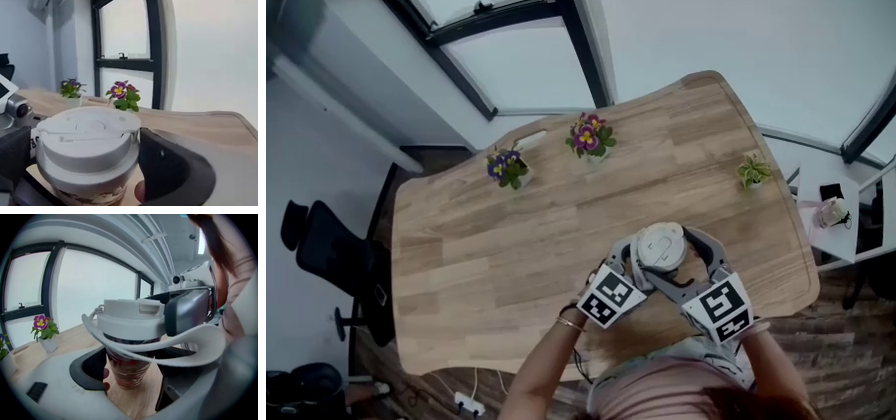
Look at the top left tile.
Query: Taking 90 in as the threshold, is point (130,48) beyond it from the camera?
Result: No.
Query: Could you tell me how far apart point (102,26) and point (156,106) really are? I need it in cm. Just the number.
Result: 113.9
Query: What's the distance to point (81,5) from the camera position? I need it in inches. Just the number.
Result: 45.7
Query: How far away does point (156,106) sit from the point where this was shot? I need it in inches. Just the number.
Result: 43.3
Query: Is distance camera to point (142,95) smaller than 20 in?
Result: No.
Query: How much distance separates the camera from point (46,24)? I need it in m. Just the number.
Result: 1.403
